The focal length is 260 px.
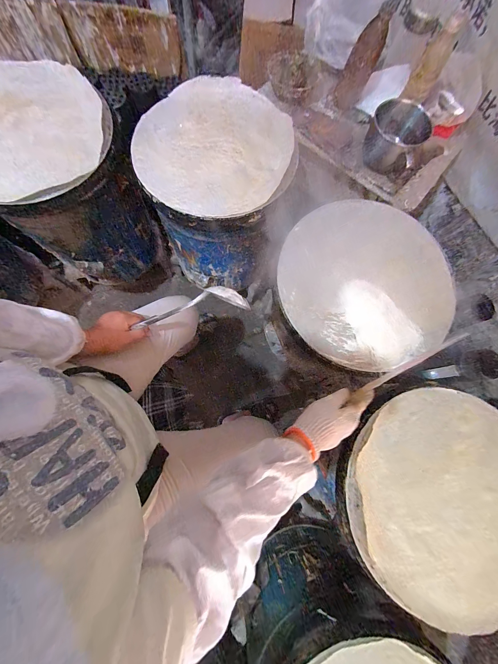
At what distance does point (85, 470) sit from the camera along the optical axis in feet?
0.874

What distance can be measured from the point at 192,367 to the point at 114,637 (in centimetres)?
97.9

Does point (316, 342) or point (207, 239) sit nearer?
point (316, 342)

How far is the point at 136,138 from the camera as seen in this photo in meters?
0.607

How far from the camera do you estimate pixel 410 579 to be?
0.431 meters

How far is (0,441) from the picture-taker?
222mm

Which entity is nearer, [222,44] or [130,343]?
[130,343]

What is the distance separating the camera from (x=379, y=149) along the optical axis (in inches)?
26.46

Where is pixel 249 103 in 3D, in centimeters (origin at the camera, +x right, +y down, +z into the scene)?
(0.0, -57.2, 65.1)

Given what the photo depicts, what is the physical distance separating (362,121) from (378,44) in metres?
0.151

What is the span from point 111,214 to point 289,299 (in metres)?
0.550

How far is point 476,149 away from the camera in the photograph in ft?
2.642

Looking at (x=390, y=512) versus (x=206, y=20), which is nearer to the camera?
(x=390, y=512)

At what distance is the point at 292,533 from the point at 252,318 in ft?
2.604

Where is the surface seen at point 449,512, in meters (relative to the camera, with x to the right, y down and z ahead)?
(0.350, 0.316, 0.454)

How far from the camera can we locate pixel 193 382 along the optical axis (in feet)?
3.740

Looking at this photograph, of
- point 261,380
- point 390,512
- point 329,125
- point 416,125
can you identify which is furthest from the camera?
point 261,380

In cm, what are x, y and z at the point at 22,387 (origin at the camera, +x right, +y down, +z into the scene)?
(-19.1, 4.7, 21.9)

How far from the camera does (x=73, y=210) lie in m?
0.617

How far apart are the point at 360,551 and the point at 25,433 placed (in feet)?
1.739

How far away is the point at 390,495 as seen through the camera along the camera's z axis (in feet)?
1.515

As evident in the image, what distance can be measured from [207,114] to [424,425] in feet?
2.724

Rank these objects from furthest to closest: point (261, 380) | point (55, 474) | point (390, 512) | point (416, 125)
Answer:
point (261, 380)
point (416, 125)
point (390, 512)
point (55, 474)
